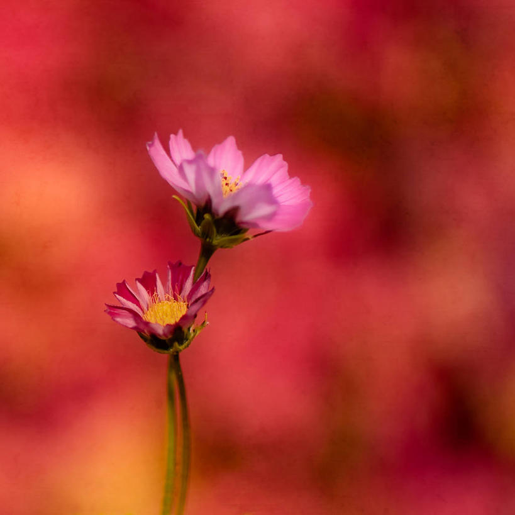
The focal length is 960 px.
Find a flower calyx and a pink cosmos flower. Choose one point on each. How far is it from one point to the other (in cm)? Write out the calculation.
Flower calyx: pixel (214, 226), depth ≈ 37.8 cm
Pink cosmos flower: pixel (232, 185), depth ≈ 40.9 cm
Offset across the image ≈ 2.0 cm
Depth offset = 40.9 − 37.8 = 3.1 cm
Total distance = √(offset across the image² + depth offset²) = √(2.0² + 3.1²) = 3.7 cm
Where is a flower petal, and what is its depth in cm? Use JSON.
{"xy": [166, 167], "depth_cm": 38.9}
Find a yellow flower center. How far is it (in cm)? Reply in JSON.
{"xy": [165, 310], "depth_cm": 38.0}
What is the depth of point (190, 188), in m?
0.377
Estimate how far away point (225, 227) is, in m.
0.381
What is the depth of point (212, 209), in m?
0.377
